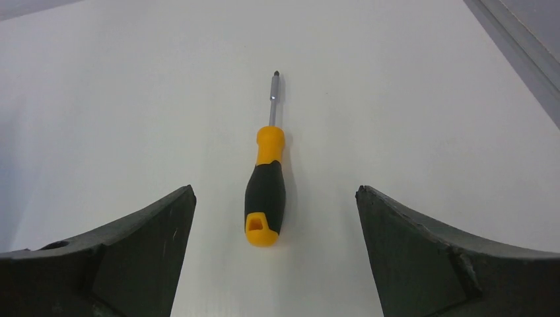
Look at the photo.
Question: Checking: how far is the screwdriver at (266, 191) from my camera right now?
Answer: 221 millimeters.

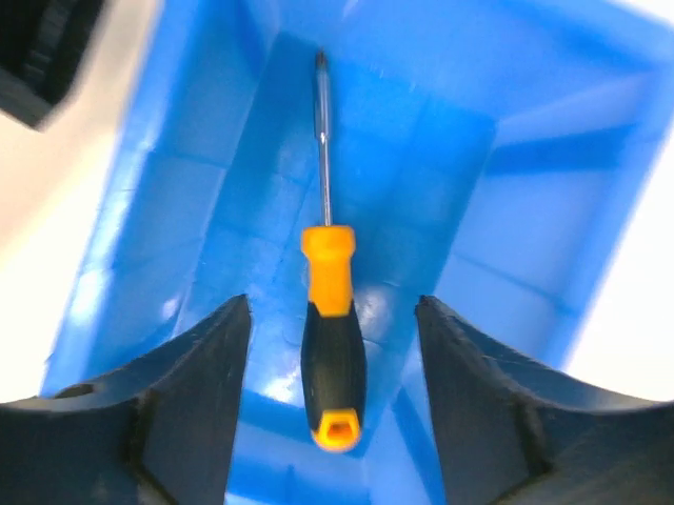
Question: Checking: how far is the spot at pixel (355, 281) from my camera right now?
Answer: 250 millimeters.

